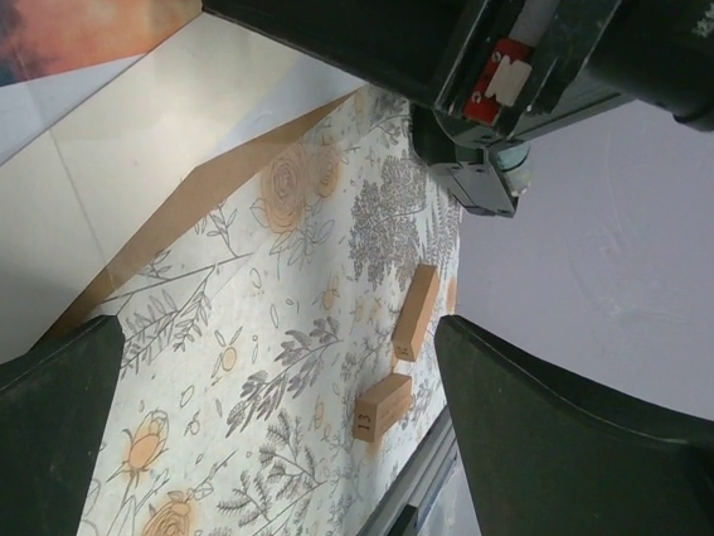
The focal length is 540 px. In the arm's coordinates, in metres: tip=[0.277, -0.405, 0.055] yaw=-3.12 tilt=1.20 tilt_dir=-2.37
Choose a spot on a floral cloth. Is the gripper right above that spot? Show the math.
Floral cloth: pixel (257, 310)
Spot straight below the gripper: (157, 300)
Gap right in the picture ≈ 0.059 m
Gap up in the picture ≈ -0.018 m
Picture right, in the arm's axes = (cos(yaw), sin(yaw)) = (cos(-3.12), sin(-3.12)) = (-1.000, -0.022)
Picture up, in the arm's axes = (-sin(yaw), cos(yaw)) = (0.022, -1.000)
Move = gap right × picture right + gap up × picture up = 0.059 × (-1.000, -0.022) + (-0.018) × (0.022, -1.000) = (-0.059, 0.017) m
Target = tip + move = (0.277, -0.405) + (-0.059, 0.017) = (0.218, -0.388) m
Distance to move = √((-0.059)² + 0.017²) = 0.061 m
Lined up (within 0.02 m)? 0.061 ≥ 0.02, so no
